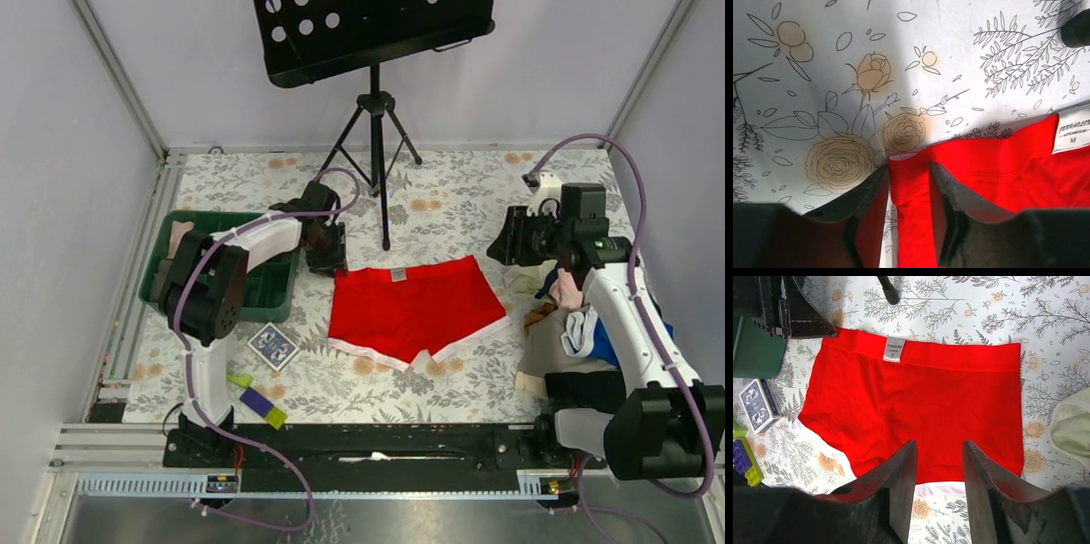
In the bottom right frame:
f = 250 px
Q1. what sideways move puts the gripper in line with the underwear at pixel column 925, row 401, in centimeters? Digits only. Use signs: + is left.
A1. 2.1

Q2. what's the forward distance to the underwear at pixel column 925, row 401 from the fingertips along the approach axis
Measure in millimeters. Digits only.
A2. 153

